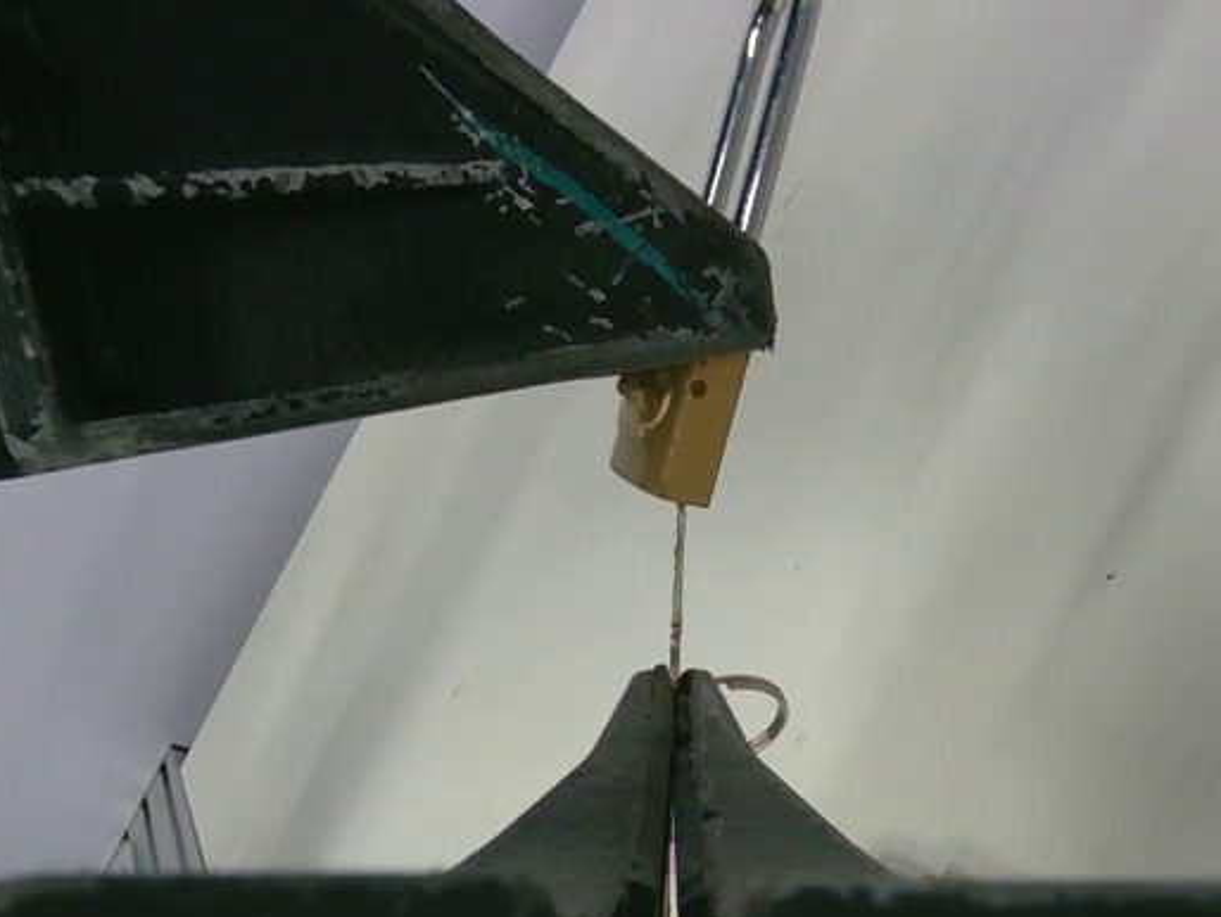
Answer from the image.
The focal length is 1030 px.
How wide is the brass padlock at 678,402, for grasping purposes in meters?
0.015
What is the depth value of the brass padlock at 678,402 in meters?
0.139
